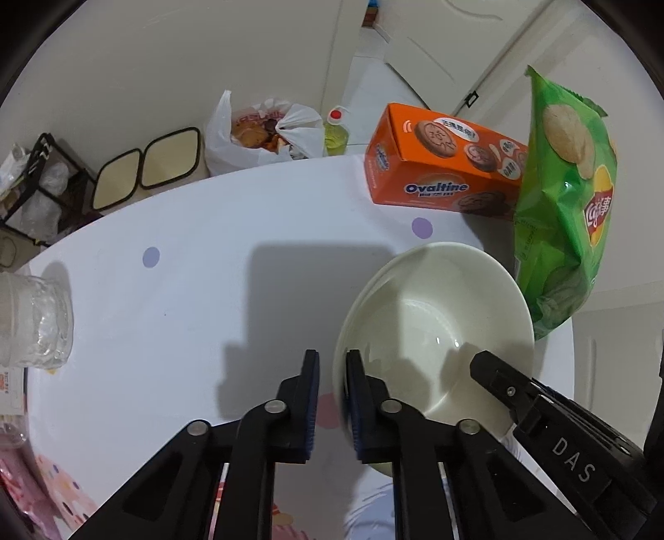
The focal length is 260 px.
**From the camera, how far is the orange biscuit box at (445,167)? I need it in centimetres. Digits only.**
11.9

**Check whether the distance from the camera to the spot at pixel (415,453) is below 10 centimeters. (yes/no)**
Yes.

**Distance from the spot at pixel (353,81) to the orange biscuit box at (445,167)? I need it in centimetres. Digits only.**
145.1

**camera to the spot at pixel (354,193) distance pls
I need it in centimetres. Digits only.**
16.8

